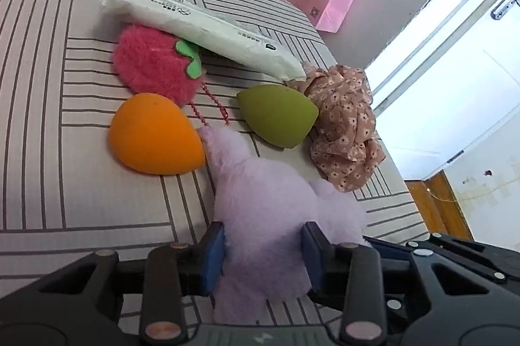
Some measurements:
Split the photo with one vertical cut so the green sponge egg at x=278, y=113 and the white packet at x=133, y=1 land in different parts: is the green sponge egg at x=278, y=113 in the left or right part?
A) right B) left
A)

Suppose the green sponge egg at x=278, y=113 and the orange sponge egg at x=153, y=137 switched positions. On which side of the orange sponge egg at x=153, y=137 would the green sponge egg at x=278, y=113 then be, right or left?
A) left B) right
A)

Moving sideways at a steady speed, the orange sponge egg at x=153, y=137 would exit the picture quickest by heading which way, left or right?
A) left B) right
A)

